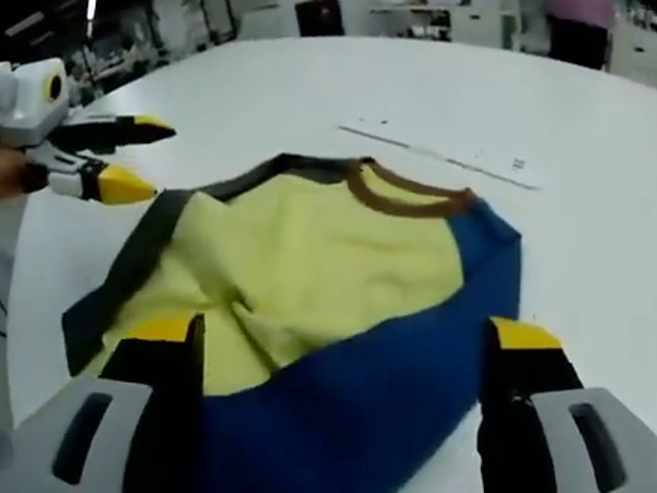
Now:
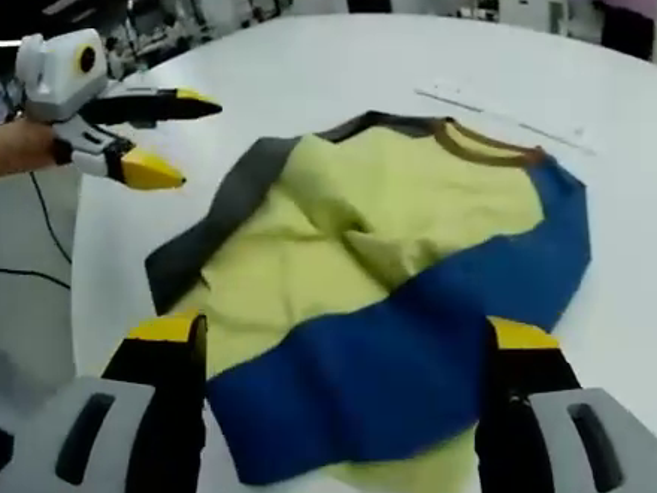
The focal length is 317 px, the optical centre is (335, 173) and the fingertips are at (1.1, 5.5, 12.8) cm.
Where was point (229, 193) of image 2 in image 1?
[127, 255]
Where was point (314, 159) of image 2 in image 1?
[201, 222]
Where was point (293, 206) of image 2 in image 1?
[184, 271]
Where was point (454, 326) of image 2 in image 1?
[343, 417]
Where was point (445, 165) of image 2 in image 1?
[357, 217]
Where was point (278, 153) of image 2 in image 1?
[171, 213]
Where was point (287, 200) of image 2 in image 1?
[179, 265]
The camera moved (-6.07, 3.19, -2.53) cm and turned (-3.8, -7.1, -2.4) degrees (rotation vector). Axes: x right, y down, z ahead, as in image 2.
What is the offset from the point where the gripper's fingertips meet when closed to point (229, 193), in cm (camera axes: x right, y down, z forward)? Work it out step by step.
Match in image 1: (127, 255)
Lens distortion: too large to triangulate
Depth: about 29.3 cm
Right of the camera: about -10.2 cm
Down from the camera: about 1.9 cm
Offset = (right, down, depth) - fingertips = (-10.2, 1.9, 29.3) - (1.1, 5.5, 12.8) = (-11.3, -3.6, 16.5) cm
Would the fingertips close on that exact spot? no
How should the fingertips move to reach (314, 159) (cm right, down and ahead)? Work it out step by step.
Match in image 1: (201, 222)
Lens distortion: too large to triangulate
Depth: about 27.6 cm
Right of the camera = (x - centre x) * depth / focal length = (314 - 335) * 27.6 / 317 = -1.8 cm
Down from the camera = (y - centre y) * depth / focal length = (159 - 173) * 27.6 / 317 = -1.2 cm
Offset = (right, down, depth) - fingertips = (-1.8, -1.2, 27.6) - (1.1, 5.5, 12.8) = (-2.9, -6.7, 14.8) cm
Would the fingertips close on that exact spot? no
